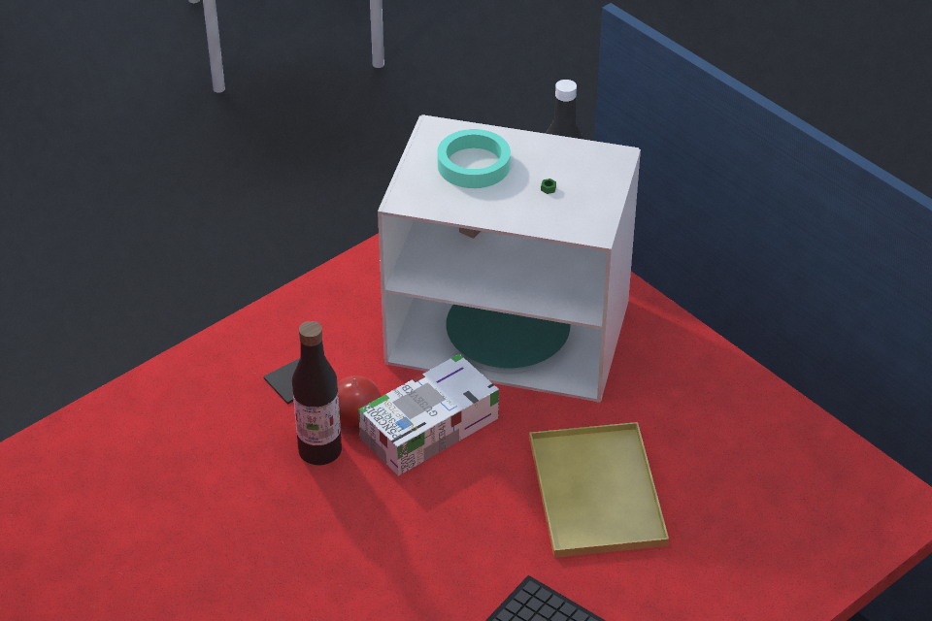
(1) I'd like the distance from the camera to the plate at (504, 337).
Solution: Around 9.0 feet.
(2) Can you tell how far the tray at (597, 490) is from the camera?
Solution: Around 8.3 feet.
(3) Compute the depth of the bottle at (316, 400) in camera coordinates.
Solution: Around 8.1 feet.
